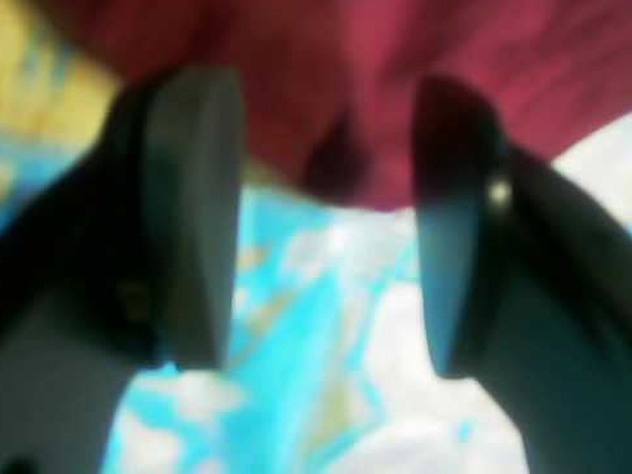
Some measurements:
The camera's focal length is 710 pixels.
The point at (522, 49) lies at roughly 17.0 centimeters from the camera.
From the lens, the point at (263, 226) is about 15.2 centimeters away.
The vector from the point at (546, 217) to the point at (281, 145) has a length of 7.9 centimeters.
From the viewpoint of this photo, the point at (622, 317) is 6.8 centimeters away.
